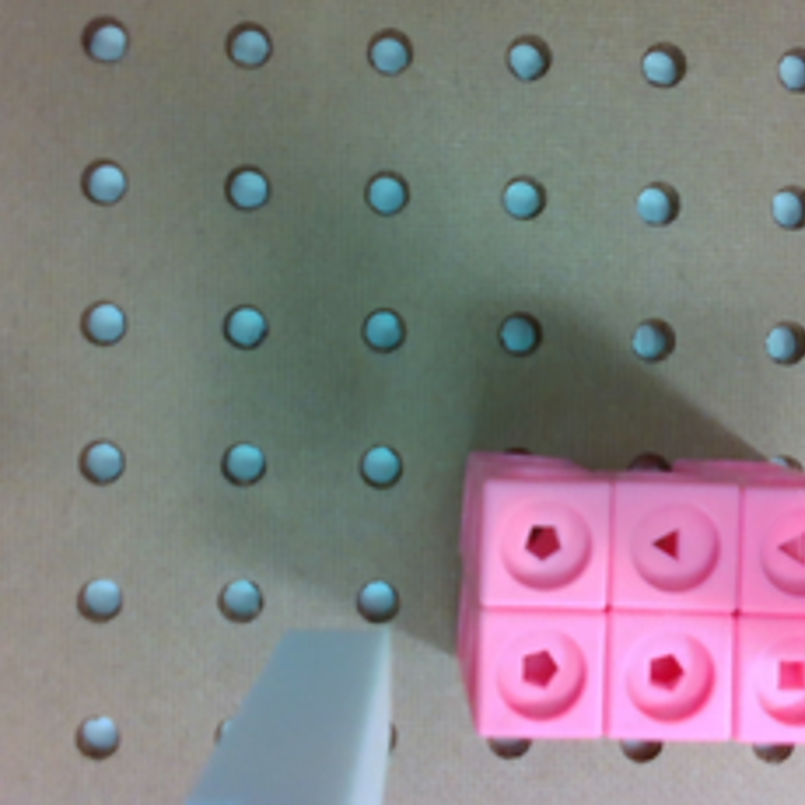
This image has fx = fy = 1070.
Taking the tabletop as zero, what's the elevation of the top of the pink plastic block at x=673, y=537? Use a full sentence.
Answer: Measured up from the tabletop, the highest point of the pink plastic block at x=673, y=537 is at 0.040 meters.
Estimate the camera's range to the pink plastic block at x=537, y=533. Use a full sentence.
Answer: Along the camera's viewing axis, the pink plastic block at x=537, y=533 is 0.168 meters out.
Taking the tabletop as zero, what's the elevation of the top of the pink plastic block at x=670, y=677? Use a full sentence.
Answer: Measured up from the tabletop, the highest point of the pink plastic block at x=670, y=677 is at 0.040 meters.
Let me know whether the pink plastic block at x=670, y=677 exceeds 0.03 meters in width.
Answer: no
